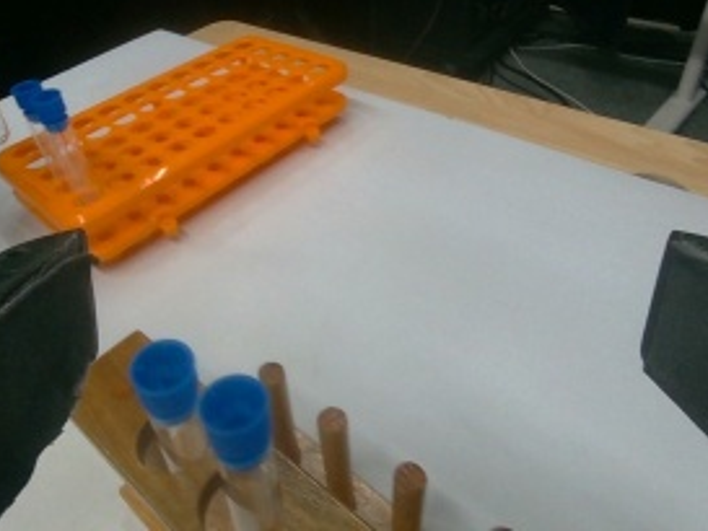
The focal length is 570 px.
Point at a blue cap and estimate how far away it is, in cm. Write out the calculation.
Pixel: (237, 400)
Opposite edges: (231, 376), (241, 469)
Size in pixels = √((241 − 231)² + (469 − 376)²) = 94 px
True size ≈ 2.1 cm
Distance from the camera = focal length × true size ÷ size in pixels = 570 × 2.1 ÷ 94 = 12.7 cm
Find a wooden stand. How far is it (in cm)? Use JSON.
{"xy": [175, 503], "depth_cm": 15.2}
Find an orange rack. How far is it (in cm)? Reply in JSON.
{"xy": [190, 130], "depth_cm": 38.3}
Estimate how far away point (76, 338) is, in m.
0.08
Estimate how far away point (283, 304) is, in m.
0.32
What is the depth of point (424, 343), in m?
0.29
